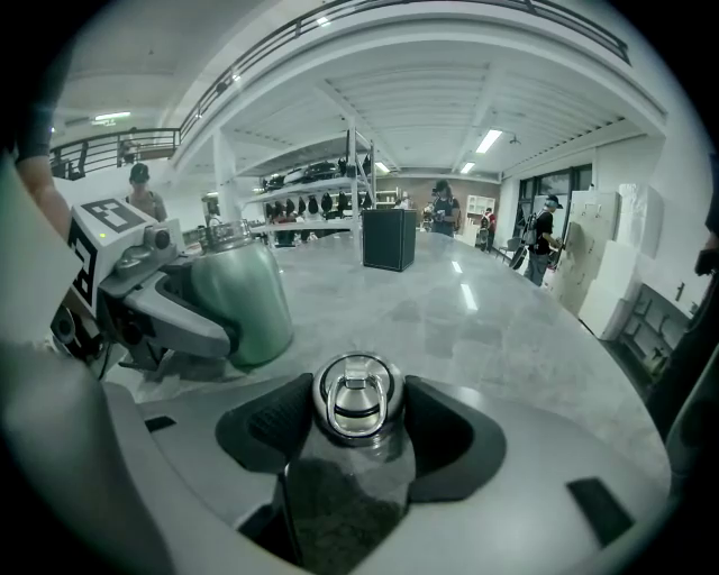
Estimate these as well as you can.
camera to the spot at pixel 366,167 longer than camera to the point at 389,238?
yep

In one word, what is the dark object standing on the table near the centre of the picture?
Box

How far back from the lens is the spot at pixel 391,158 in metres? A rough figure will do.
The depth is 4.3 meters.

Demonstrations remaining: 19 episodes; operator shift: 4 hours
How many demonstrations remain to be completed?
There are 19 episodes remaining.

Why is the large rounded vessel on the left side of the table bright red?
It is green, not red.

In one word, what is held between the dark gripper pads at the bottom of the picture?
Bottle

